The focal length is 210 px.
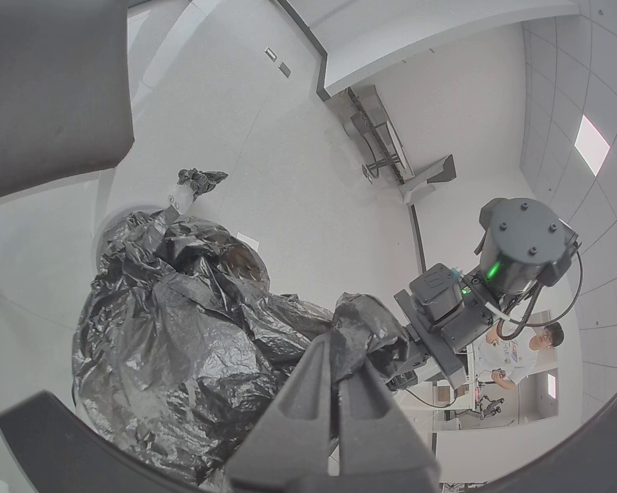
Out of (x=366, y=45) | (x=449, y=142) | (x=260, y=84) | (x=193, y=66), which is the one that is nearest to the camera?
(x=193, y=66)

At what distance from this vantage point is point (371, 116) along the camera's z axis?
259.6cm

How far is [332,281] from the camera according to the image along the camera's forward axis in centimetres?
128.0

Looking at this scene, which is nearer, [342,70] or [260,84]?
[260,84]

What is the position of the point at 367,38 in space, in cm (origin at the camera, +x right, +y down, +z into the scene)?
(61.3, -233.6, 164.8)

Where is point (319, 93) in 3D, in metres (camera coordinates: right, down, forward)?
(0.085, -1.481, 1.733)

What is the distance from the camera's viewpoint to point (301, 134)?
52.89 inches

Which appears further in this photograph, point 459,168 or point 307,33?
point 459,168

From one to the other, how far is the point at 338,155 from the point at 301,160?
0.65 meters

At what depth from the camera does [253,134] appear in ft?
3.18

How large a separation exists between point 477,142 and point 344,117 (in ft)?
8.30

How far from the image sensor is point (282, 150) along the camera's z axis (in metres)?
1.15

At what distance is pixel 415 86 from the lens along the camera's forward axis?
7.093 ft

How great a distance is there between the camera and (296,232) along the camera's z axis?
1.10 m

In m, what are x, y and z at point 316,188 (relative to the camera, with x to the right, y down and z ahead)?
(0.051, -0.379, 1.348)

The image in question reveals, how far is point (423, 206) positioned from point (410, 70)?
8.816ft

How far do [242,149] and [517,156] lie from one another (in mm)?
4686

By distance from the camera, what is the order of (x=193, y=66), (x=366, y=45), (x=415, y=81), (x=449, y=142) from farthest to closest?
(x=449, y=142), (x=415, y=81), (x=366, y=45), (x=193, y=66)

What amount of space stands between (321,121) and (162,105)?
53.76 inches

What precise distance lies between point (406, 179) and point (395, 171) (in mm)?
287

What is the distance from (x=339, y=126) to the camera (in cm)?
196.1

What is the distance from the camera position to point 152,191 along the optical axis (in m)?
0.57

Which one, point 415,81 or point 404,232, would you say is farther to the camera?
point 404,232
